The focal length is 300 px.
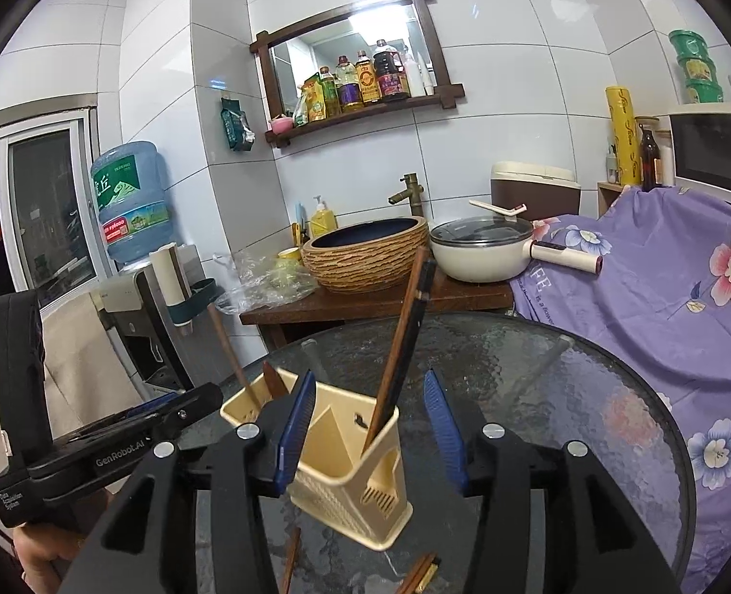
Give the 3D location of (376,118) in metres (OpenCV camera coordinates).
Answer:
(0.039, -0.665, 0.957)

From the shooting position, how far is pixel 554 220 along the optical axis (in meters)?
0.694

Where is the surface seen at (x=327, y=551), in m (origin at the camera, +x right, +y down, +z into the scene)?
(-0.039, 0.255, 0.213)

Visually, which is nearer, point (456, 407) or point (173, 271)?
point (456, 407)

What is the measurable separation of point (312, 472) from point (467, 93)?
3.769 ft

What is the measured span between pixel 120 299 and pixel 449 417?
1.018m

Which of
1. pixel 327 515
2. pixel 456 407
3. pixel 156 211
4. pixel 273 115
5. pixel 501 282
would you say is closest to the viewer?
pixel 456 407

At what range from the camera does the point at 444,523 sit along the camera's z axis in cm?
22.1

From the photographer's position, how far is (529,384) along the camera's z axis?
0.367 meters

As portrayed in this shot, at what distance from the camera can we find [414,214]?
0.998 metres

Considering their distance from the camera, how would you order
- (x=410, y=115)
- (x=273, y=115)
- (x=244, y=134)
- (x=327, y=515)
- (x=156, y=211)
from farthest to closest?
(x=273, y=115) > (x=410, y=115) > (x=244, y=134) > (x=156, y=211) > (x=327, y=515)

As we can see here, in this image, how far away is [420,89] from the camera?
0.805 meters

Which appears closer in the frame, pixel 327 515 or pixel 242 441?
pixel 242 441

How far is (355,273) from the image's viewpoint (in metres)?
0.768

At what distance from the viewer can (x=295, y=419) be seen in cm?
9.2

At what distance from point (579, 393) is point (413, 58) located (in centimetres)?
111.0

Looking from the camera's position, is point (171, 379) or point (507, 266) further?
point (171, 379)

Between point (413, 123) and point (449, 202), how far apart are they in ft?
1.083

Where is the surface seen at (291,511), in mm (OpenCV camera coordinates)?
(-86, 245, 265)

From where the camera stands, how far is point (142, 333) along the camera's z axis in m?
0.754

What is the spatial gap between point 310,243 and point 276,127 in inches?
20.18

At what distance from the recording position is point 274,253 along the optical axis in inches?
43.24

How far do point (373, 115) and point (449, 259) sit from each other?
0.661 m
